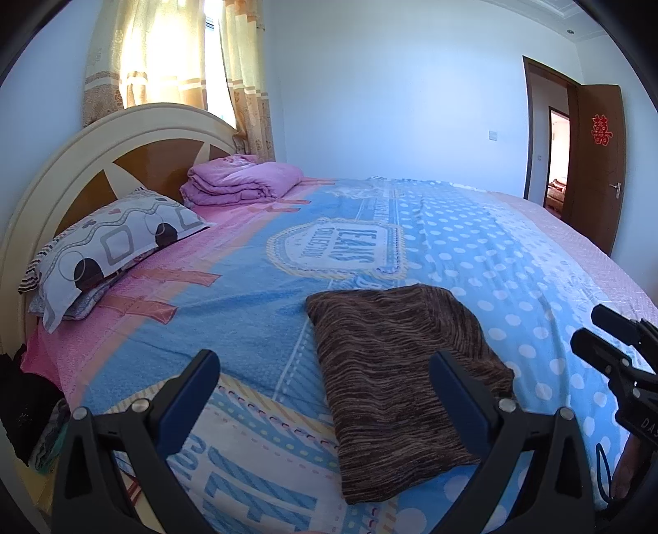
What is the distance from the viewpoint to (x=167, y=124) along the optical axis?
80.2cm

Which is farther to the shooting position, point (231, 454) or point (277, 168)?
point (277, 168)

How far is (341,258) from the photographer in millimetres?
515

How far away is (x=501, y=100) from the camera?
1.447 m

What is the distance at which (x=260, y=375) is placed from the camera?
256 mm

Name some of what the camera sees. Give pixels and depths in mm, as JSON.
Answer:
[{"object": "bed", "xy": [472, 229], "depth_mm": 646}]

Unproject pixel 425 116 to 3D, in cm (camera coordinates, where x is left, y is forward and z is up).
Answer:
(-95.1, 180.4, 150.5)

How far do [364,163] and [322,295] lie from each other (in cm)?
221.1

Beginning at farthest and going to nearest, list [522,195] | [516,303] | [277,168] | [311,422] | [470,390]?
1. [522,195]
2. [277,168]
3. [516,303]
4. [311,422]
5. [470,390]

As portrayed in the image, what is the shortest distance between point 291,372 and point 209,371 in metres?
0.183

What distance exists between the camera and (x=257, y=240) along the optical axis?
1.999 feet

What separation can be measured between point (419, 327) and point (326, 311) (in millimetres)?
116

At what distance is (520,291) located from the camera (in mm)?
374

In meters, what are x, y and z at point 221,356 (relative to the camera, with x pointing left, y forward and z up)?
(0.122, 0.279, -0.093)

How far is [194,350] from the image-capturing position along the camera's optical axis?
0.938ft

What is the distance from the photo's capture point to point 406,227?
2.148ft

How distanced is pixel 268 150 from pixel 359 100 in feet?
3.410

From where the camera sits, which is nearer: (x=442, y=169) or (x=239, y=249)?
(x=239, y=249)
